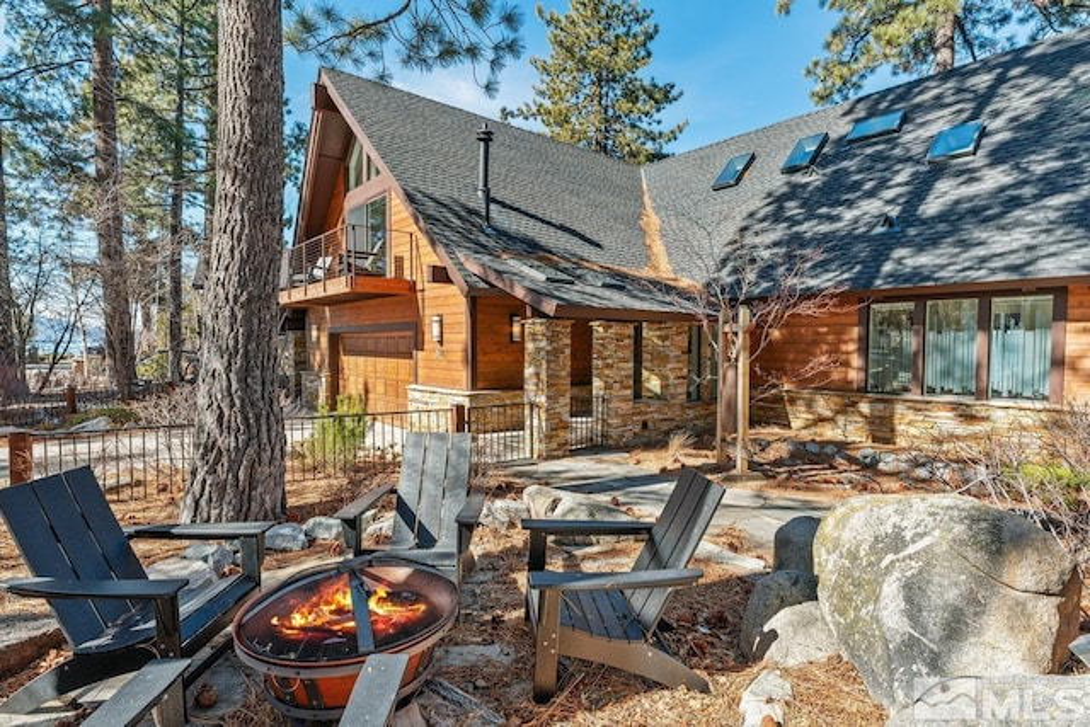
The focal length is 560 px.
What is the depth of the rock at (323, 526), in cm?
496.5
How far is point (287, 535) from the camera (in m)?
4.789
